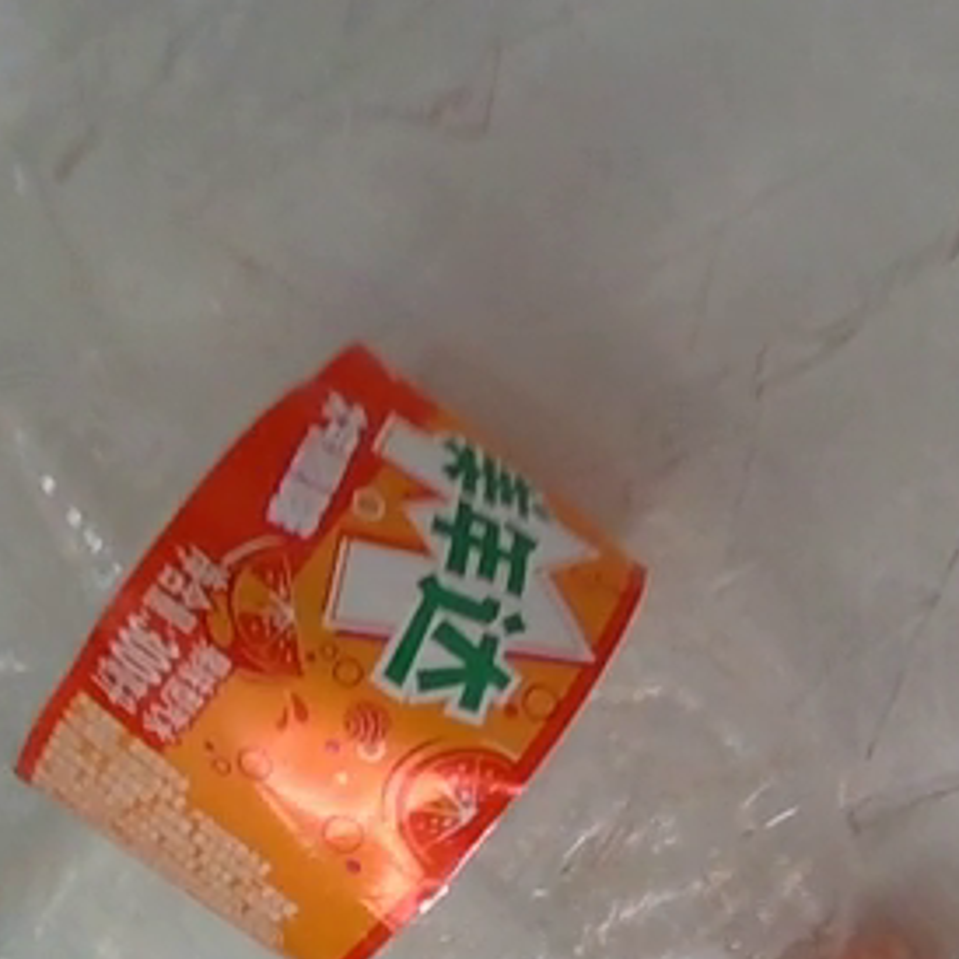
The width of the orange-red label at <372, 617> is 4cm.
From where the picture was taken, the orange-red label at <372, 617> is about 13cm away.
